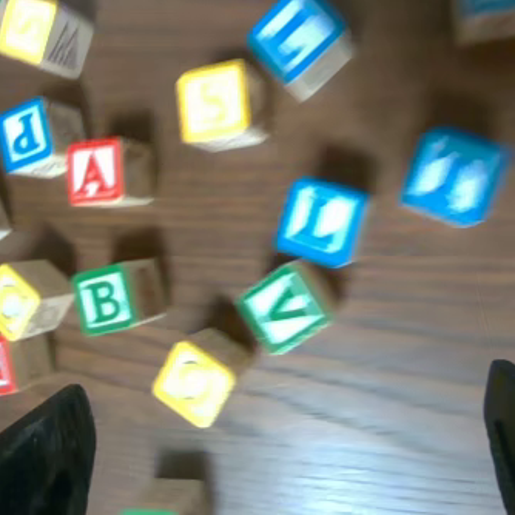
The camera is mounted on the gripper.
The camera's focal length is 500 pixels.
Sliding the yellow-topped cube near (25, 301) away from the yellow block near (193, 384)? Push it right or left, as the camera sees it?
Options: left | right

left

If I'm looking into the lens and want the yellow block near (193, 384) moved next to the yellow-topped cube near (25, 301), do I move it to my left or right?
Options: left | right

right

